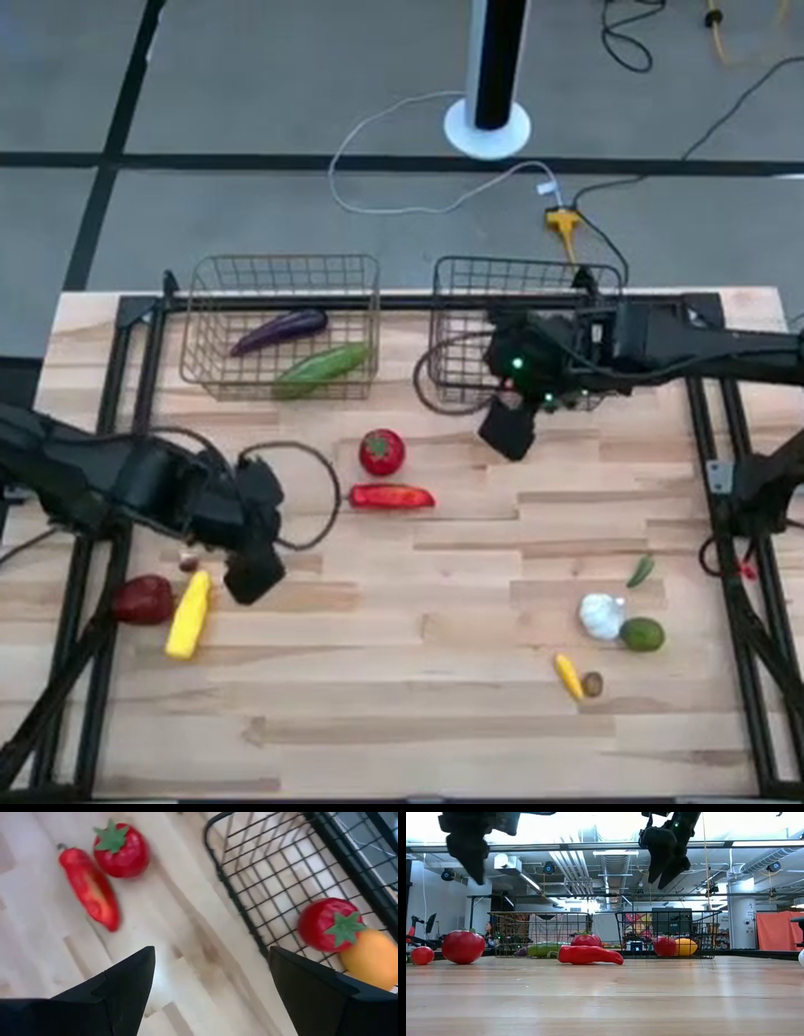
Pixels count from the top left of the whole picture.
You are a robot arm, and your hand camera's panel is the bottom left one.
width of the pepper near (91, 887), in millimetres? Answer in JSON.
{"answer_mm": 45}
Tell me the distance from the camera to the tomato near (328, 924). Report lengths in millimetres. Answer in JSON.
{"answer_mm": 232}
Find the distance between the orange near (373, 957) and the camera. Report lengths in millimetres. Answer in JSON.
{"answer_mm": 233}
